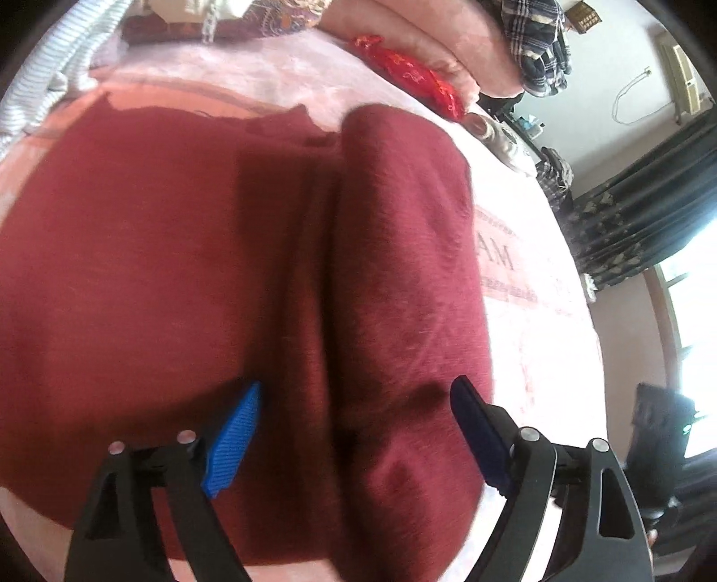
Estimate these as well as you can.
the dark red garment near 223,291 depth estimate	4.8 in
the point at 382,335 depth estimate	4.4 in
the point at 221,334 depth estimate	4.6 in
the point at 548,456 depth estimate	2.2 in
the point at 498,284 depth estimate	11.8 in
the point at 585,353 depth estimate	17.5 in
